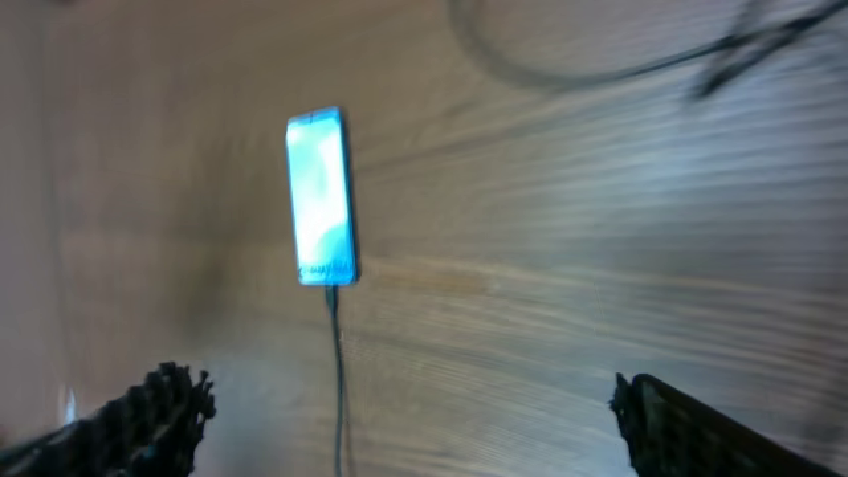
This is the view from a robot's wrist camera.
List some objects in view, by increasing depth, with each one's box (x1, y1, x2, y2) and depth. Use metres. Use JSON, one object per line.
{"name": "black cable", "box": [447, 0, 848, 97], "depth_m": 0.323}
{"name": "blue smartphone", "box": [286, 107, 358, 285], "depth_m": 0.403}
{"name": "black cable", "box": [325, 285, 346, 477], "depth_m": 0.418}

